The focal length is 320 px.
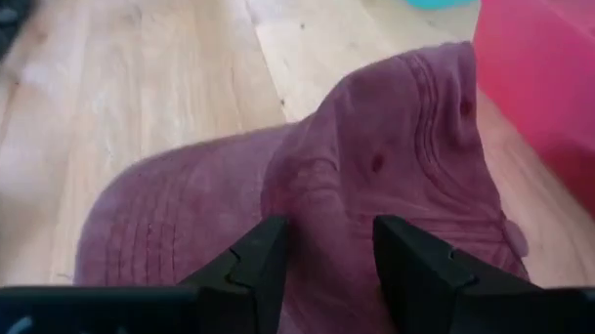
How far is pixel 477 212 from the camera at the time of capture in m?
0.132

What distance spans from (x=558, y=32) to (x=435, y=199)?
0.096 metres

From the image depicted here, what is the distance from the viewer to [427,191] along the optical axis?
0.133m

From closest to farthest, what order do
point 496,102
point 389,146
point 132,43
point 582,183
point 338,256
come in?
point 338,256
point 389,146
point 582,183
point 496,102
point 132,43

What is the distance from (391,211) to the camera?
0.415 ft

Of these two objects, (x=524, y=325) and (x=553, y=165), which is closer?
(x=524, y=325)

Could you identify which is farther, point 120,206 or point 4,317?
point 120,206

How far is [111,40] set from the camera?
0.892 ft

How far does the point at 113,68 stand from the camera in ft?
0.821

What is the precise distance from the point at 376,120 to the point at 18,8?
0.348m

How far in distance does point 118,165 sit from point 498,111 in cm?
23.7

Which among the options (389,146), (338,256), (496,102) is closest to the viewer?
(338,256)

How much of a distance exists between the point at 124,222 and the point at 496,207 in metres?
0.156

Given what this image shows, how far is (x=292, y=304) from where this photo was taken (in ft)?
0.350

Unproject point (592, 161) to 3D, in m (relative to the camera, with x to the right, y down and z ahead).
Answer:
(0.137, -0.002, 0.145)

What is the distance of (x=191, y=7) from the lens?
291 millimetres

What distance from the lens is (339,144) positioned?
0.408 feet

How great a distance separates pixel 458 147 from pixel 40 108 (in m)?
0.275

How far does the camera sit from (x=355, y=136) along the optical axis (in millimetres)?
128

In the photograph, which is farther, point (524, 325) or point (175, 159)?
point (175, 159)

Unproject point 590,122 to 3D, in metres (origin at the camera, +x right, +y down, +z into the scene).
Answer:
(0.131, -0.020, 0.140)

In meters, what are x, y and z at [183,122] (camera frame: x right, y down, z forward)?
(-0.076, -0.029, 0.212)
